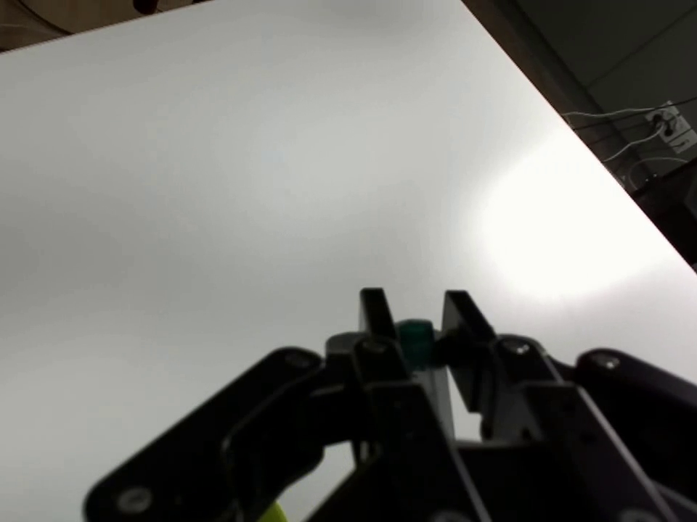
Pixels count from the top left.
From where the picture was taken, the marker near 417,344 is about 6.3 in away.
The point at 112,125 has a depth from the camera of 15.6 in.
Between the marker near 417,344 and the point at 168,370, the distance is 9.1 in.
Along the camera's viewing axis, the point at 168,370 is 13.4 in out.
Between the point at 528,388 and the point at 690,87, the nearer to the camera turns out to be the point at 528,388.
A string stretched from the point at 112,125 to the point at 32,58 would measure 2.8 in.
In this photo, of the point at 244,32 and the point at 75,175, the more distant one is the point at 244,32.
